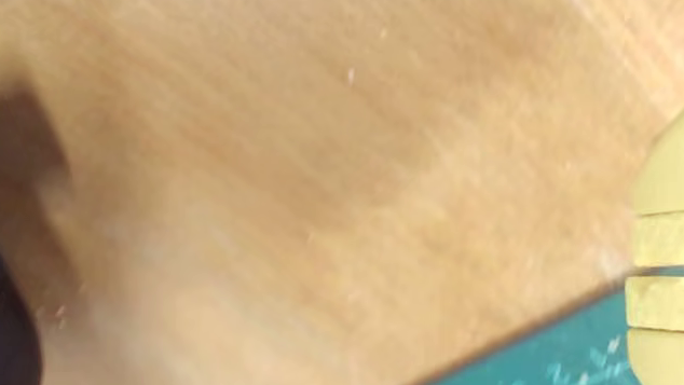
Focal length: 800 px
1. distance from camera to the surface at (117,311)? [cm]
31.7 centimetres
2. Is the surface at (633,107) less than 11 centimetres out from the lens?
No
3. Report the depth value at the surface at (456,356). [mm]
306 millimetres
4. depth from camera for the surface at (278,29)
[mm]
260 millimetres
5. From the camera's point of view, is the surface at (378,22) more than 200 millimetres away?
Yes
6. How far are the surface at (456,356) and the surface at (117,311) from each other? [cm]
13.4 centimetres
